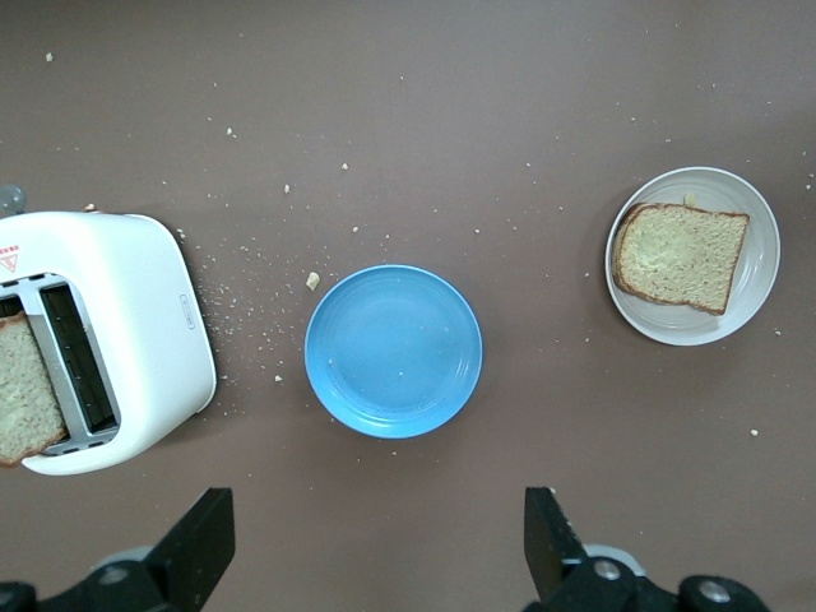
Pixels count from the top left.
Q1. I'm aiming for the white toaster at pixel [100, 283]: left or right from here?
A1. Left

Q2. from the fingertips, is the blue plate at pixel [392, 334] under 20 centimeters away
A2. No

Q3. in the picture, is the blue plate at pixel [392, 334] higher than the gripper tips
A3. Yes

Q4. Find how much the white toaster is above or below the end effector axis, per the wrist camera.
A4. Up by 6.4 centimeters

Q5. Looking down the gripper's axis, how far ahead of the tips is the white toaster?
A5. 24.0 centimeters

